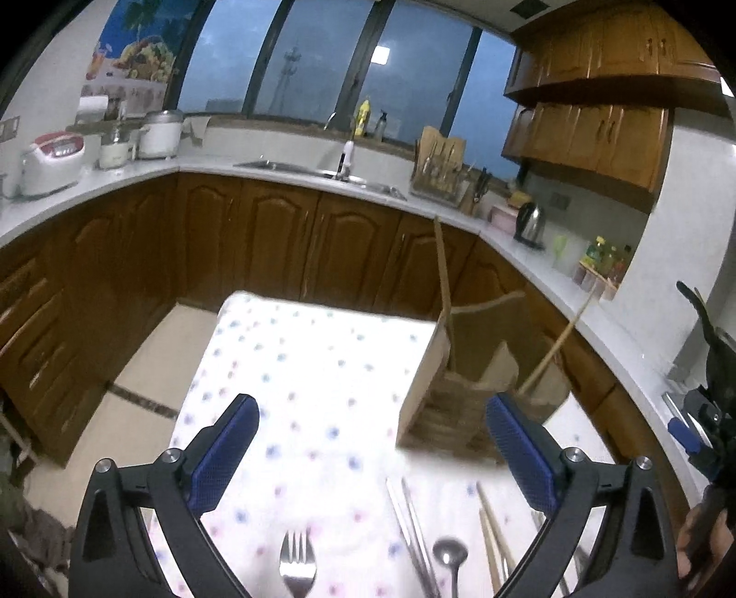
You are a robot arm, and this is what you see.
what depth is pixel [472, 221] at
(Unit: m)
Answer:
about 1.364 m
Give me the range from the camera to pixel [520, 535]. (Unit: m)
Answer:
about 0.189 m
Let me know the depth of pixel [480, 146]. (Unit: m)
Answer:
about 1.564 m
How far from pixel [520, 535] is pixel [254, 396]? (Unit: m)
Answer:
about 0.314 m
Checking: how far is pixel [533, 291] from my camera right now? (Unit: m)
Answer:
about 0.789 m
Distance of pixel [254, 396] from the lens? (Unit: m)
Answer:
about 0.278 m
Estimate the camera's range to pixel [150, 164]. (Unit: m)
Answer:
about 0.871 m
